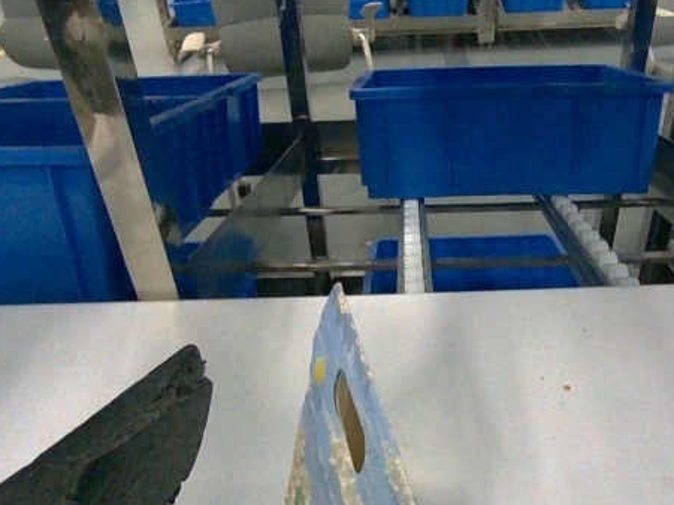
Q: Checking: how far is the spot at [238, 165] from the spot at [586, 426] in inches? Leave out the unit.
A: 31.8
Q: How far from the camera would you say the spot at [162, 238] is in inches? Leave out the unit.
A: 20.2
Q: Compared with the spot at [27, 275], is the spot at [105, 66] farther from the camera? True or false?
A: false
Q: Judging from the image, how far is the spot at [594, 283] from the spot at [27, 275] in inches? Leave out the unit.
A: 24.0
